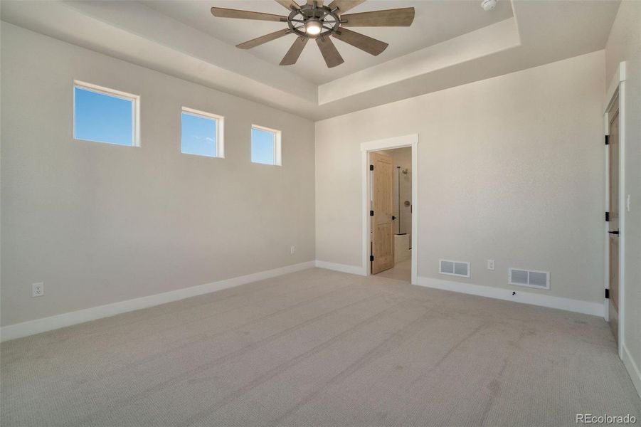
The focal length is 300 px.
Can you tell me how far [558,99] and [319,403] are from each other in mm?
4034

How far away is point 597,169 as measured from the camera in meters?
3.27

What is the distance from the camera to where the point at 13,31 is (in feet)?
9.09

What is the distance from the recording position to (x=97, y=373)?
2.18 meters

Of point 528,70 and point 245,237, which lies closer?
point 528,70

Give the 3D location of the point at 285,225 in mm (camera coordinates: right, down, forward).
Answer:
(-618, 221, 5402)

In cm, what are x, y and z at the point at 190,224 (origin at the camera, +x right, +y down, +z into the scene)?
(-174, 15, 407)

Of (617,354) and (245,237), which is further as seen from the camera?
(245,237)

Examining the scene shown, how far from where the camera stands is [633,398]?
6.08 ft

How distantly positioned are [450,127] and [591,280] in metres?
2.44

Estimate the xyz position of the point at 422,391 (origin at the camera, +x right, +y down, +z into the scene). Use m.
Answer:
(0.66, 1.14, 1.95)

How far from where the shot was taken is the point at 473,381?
2.05m

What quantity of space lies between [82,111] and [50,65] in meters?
0.46

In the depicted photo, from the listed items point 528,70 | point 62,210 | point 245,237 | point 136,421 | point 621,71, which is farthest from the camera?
point 245,237

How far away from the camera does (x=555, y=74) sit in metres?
3.51

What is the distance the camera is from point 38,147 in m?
2.92

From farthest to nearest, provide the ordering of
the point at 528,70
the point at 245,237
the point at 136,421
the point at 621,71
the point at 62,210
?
1. the point at 245,237
2. the point at 528,70
3. the point at 62,210
4. the point at 621,71
5. the point at 136,421

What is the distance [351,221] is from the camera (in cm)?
545

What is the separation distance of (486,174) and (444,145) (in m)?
0.72

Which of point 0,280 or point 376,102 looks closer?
point 0,280

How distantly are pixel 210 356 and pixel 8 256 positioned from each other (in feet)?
6.96

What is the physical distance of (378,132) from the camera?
5.05 meters

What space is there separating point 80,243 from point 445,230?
444cm
